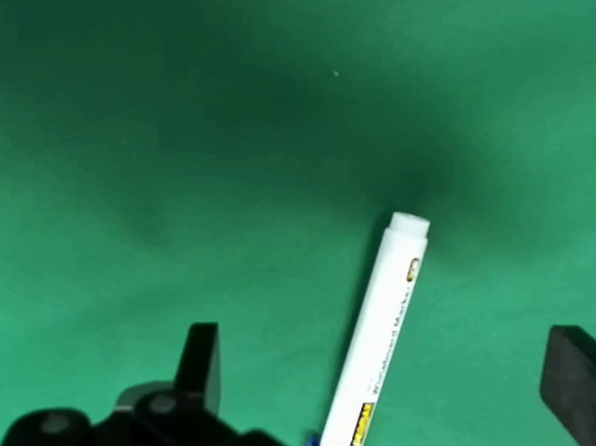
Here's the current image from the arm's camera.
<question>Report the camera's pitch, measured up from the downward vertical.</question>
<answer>12 degrees</answer>
